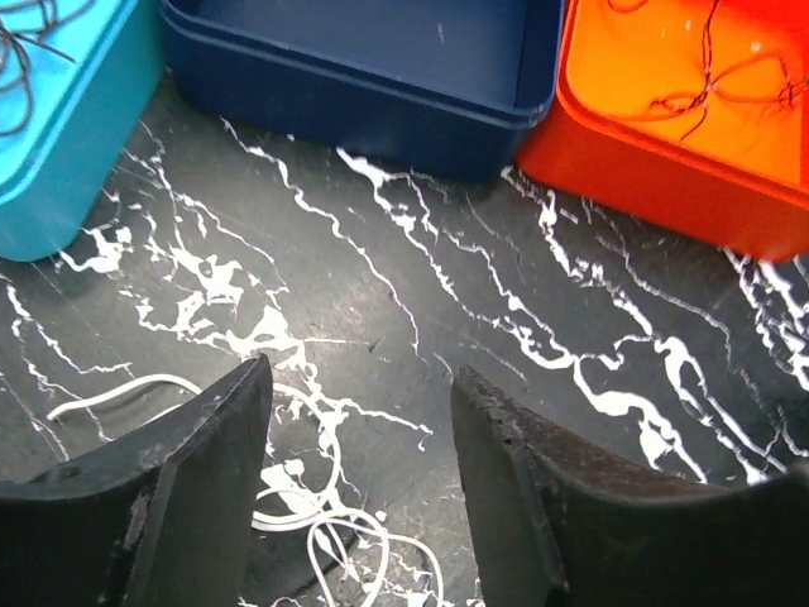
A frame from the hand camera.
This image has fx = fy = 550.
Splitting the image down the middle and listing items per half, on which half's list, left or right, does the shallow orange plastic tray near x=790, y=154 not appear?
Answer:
Left.
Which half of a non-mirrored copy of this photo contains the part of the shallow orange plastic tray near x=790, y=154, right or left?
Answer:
Right.
